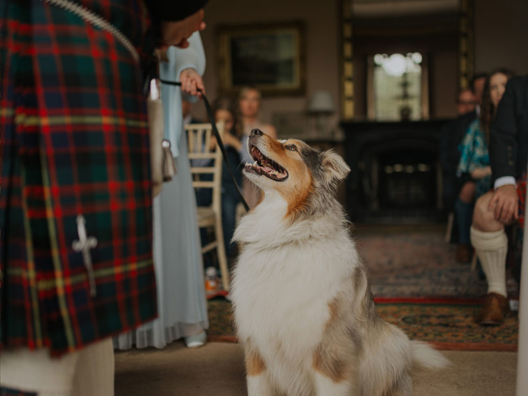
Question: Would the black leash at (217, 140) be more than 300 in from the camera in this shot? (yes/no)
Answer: no

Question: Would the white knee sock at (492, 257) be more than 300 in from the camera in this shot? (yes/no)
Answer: no

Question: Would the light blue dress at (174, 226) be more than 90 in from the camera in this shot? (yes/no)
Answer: yes

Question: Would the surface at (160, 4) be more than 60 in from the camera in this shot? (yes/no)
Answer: yes

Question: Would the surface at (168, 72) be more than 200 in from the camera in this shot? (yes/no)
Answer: no

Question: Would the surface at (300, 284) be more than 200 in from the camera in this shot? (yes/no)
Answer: no

